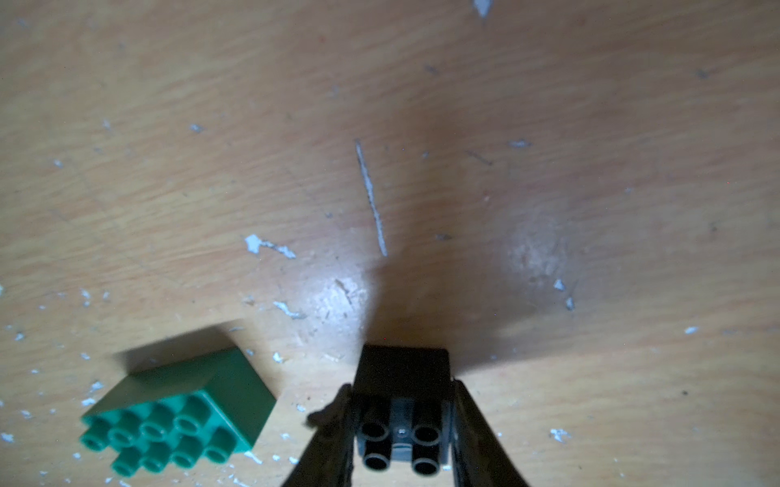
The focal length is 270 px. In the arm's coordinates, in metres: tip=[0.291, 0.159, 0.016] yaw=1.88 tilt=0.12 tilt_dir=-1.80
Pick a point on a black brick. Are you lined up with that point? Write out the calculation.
Black brick: pixel (401, 370)
Going straight down, the gripper lands at: (398, 373)
Error right in the picture ~ 0.002 m
Error up in the picture ~ 0.013 m
Picture right, in the arm's axes = (cos(yaw), sin(yaw)) = (cos(1.88), sin(1.88)) = (-0.304, 0.953)
Picture up, in the arm's axes = (-sin(yaw), cos(yaw)) = (-0.953, -0.304)
Move = error right * picture right + error up * picture up = 0.002 * (-0.304, 0.953) + 0.013 * (-0.953, -0.304) = (-0.013, -0.002) m
Target = tip + move = (0.291, 0.159) + (-0.013, -0.002) = (0.278, 0.157) m
Length of the move = sqrt((-0.013)**2 + (-0.002)**2) = 0.013 m
Lined up (within 0.02 m)? 0.013 < 0.02, so yes
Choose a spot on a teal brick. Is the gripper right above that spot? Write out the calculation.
Teal brick: pixel (186, 405)
Going straight down, the gripper lands at: (398, 373)
Error right in the picture ~ -0.071 m
Error up in the picture ~ -0.001 m
Picture right, in the arm's axes = (cos(yaw), sin(yaw)) = (cos(1.88), sin(1.88)) = (-0.304, 0.953)
Picture up, in the arm's axes = (-sin(yaw), cos(yaw)) = (-0.953, -0.304)
Move = error right * picture right + error up * picture up = -0.071 * (-0.304, 0.953) + (-0.001) * (-0.953, -0.304) = (0.023, -0.067) m
Target = tip + move = (0.291, 0.159) + (0.023, -0.067) = (0.314, 0.092) m
Length of the move = sqrt(0.023**2 + (-0.067)**2) = 0.071 m
Lined up (within 0.02 m)? 0.071 >= 0.02, so no
